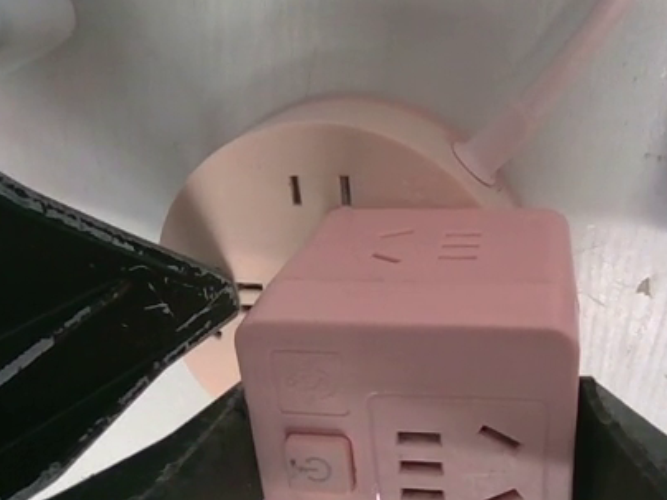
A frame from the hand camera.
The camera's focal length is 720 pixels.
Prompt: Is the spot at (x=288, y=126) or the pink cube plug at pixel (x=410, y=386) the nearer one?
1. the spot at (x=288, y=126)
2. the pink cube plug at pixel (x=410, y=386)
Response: 2.

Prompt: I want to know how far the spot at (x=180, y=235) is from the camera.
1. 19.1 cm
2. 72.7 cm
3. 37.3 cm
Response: 1.

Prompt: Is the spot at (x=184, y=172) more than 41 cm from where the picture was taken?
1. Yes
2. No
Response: 2.

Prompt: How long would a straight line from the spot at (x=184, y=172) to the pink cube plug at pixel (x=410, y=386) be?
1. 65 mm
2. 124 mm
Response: 2.

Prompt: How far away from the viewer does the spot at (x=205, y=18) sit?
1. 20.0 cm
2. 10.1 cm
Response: 1.

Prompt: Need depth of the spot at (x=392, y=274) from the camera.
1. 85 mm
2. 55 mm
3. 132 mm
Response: 3.

